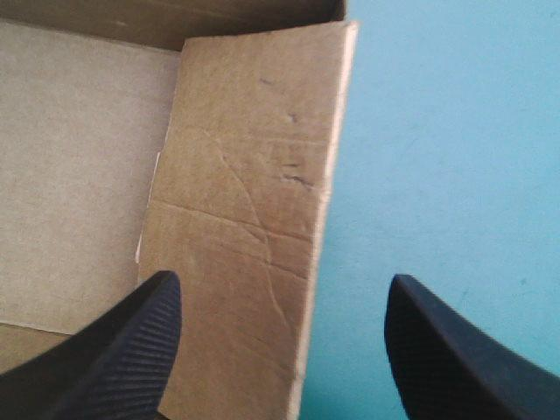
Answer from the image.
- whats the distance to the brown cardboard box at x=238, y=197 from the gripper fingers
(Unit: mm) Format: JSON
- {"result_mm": 66}
